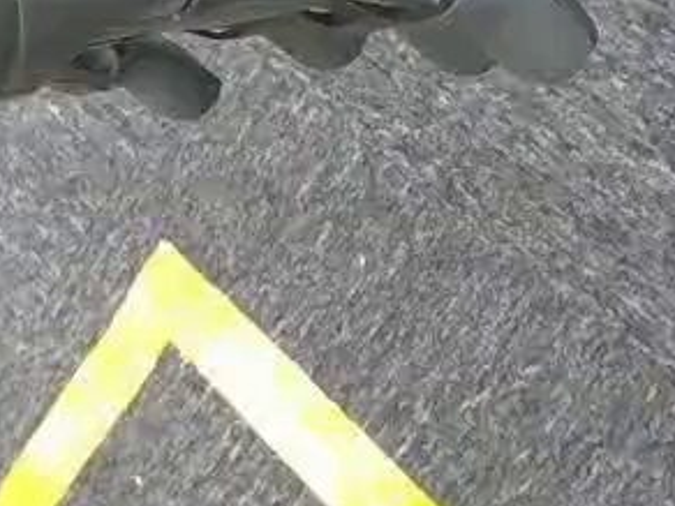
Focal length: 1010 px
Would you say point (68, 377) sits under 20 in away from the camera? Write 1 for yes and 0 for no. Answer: 0
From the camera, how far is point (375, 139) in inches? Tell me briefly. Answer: Estimated at 27.4 in.
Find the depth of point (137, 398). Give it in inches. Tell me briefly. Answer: Roughly 30.4 in from the viewpoint.
